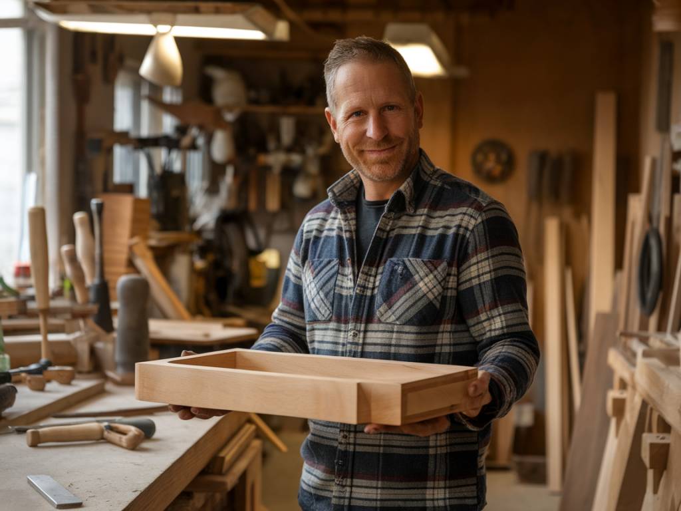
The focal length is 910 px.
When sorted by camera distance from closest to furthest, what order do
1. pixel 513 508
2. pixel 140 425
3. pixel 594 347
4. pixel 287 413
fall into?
pixel 287 413 → pixel 140 425 → pixel 594 347 → pixel 513 508

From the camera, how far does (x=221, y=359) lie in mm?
1985

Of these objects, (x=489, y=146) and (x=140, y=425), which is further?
(x=489, y=146)

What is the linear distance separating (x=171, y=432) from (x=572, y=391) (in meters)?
4.07

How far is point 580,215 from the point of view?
6.47 meters

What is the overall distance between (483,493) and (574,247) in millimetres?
4687

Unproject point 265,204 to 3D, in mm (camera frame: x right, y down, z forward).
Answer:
(-683, -465, 8281)

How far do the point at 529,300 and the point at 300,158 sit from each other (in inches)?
99.0

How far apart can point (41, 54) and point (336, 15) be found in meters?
2.38

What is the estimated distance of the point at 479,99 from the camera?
6.67m

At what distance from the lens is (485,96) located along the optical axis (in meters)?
6.66

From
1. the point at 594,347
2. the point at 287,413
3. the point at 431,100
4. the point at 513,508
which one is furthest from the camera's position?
the point at 431,100

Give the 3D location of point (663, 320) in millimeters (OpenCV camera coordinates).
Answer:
(1318, 265, 3701)

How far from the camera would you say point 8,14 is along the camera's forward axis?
182 inches

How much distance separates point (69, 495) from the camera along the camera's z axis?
1834mm

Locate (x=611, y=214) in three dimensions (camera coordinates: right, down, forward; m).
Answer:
(1.70, -0.26, 5.70)

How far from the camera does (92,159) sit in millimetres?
4887

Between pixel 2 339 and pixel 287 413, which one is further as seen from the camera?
pixel 2 339

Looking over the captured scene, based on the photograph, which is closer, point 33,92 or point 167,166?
point 33,92

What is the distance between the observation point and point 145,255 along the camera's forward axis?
15.0ft

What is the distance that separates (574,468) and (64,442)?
2.88 meters

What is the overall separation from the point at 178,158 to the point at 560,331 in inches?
137

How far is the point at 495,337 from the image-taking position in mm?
1846
